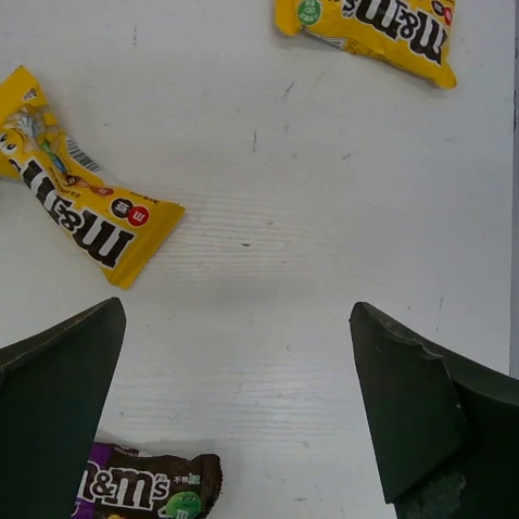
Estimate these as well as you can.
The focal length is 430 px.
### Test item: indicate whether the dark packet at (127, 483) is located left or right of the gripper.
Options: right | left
left

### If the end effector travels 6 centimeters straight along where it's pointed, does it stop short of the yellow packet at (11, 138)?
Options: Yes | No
Yes

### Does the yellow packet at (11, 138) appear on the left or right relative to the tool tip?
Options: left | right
left

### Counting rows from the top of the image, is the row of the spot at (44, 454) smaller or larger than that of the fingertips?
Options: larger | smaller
larger

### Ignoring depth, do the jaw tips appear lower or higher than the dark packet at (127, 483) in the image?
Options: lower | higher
higher

